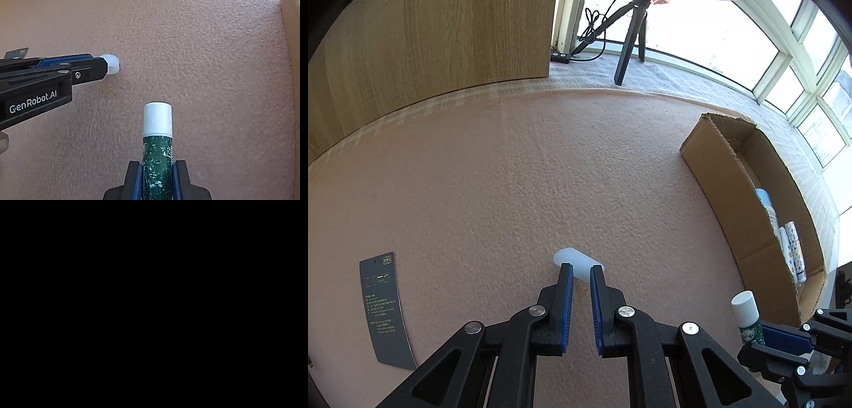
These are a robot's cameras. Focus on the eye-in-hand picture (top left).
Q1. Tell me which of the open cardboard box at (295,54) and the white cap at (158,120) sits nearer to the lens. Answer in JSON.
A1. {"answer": "white cap"}

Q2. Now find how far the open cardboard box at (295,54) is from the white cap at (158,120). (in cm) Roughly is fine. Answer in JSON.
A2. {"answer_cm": 12}

